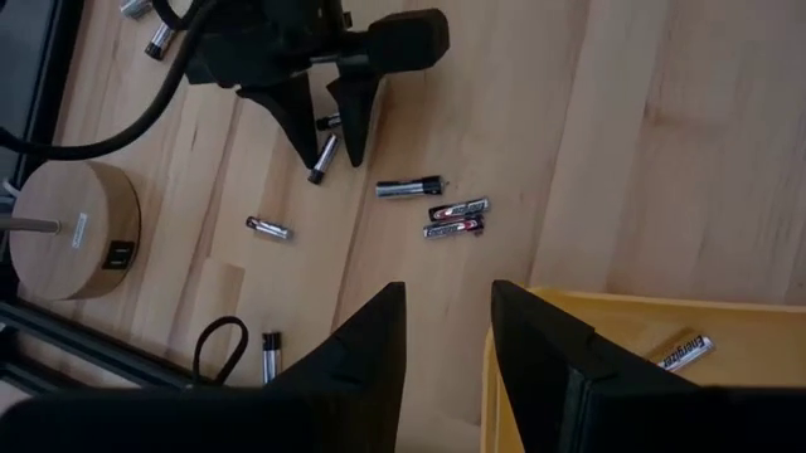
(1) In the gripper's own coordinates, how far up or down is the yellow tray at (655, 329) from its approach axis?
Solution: 3.4 in down
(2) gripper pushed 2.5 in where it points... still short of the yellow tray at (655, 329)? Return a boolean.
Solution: True
